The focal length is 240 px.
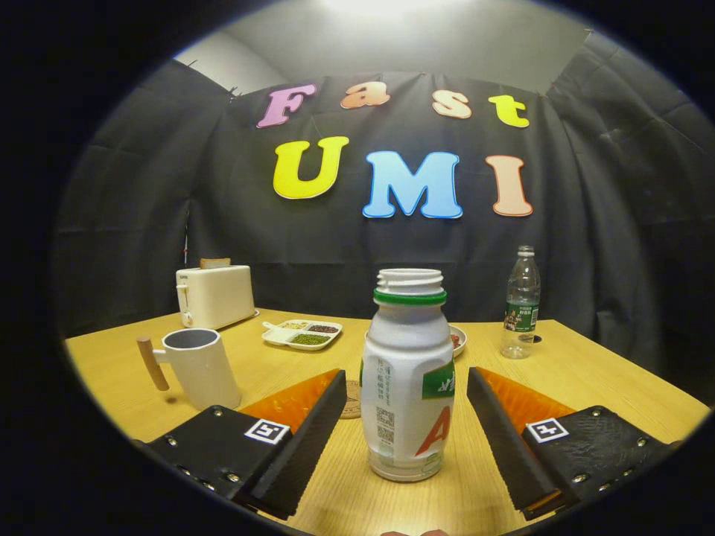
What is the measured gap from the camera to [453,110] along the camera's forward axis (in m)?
0.715

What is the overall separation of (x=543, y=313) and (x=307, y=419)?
35.15 inches

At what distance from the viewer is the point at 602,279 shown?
539 mm

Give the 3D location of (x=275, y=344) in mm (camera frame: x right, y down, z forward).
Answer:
(-158, 156, 414)

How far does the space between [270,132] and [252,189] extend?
0.314m

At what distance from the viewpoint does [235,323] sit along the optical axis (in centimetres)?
55.8

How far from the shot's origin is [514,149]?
67.5 centimetres

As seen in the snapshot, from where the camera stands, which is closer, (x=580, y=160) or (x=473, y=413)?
(x=473, y=413)

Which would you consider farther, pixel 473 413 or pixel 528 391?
pixel 473 413

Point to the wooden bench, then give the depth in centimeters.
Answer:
(599,380), 18.4 centimeters

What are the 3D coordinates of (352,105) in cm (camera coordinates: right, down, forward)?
(-6.8, -77.1, 80.1)

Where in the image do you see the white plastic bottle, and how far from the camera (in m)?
[408, 380], 0.107 m

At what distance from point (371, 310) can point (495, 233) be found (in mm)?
503

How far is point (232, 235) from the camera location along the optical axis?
872 millimetres

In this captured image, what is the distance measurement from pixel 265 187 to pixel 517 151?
963mm

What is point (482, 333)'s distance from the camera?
49.6 cm

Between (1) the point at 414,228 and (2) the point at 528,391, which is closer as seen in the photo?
(2) the point at 528,391

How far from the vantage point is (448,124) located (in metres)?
0.720

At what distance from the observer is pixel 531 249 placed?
1.130 feet
